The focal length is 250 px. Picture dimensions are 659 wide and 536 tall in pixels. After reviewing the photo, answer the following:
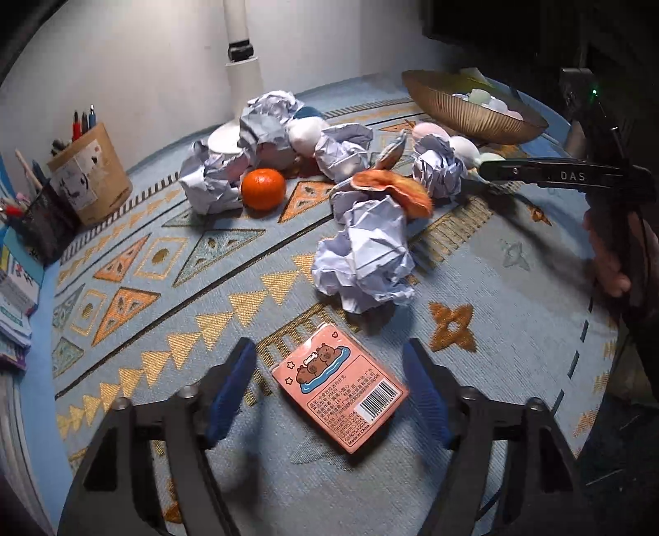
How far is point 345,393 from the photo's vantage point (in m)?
0.102

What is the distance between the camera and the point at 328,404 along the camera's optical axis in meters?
0.099

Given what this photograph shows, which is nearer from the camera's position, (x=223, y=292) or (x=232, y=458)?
(x=232, y=458)

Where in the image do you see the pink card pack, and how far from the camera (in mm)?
[340, 396], 101 mm

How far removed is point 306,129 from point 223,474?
0.903 feet

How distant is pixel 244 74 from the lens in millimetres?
242

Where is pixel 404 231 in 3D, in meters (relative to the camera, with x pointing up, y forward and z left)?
(0.027, 0.150, -0.048)

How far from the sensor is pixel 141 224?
0.220 m

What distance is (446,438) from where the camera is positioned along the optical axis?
2.21 inches

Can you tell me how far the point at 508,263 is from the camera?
172 millimetres

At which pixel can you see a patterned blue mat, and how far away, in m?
[173, 264], 0.185 m

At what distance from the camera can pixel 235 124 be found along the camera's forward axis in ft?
1.021

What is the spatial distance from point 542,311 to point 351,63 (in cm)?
52.8

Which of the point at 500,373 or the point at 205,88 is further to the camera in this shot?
the point at 205,88

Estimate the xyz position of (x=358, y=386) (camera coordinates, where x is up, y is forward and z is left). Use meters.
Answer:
(-0.048, 0.103, -0.014)

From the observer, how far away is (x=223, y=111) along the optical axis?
1.065ft

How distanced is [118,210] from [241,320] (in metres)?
0.267

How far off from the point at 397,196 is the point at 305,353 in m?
0.103
